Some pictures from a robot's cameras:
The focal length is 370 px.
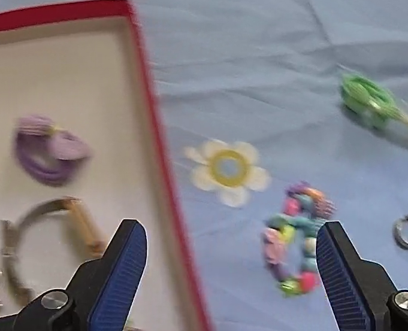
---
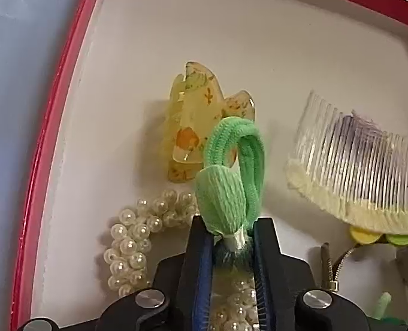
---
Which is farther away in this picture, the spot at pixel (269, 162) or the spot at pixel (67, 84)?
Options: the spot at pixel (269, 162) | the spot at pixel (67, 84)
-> the spot at pixel (269, 162)
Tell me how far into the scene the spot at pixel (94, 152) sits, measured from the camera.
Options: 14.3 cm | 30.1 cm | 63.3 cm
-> 14.3 cm
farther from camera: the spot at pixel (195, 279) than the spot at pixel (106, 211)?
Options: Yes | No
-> No
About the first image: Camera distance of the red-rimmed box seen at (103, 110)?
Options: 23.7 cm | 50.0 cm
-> 23.7 cm
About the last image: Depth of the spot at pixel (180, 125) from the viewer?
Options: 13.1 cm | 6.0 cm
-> 13.1 cm
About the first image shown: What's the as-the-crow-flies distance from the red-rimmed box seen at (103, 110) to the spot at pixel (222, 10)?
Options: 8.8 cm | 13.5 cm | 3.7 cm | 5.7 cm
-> 13.5 cm
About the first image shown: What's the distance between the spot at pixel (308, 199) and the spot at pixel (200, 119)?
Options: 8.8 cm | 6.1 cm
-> 8.8 cm
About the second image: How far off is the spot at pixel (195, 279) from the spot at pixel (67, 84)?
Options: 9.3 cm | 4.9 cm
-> 9.3 cm
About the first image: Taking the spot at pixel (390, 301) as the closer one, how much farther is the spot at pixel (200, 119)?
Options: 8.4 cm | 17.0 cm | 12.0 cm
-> 17.0 cm
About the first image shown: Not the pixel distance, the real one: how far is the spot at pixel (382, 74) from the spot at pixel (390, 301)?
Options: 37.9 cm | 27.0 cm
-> 27.0 cm
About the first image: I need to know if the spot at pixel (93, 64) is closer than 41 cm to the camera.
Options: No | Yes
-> Yes
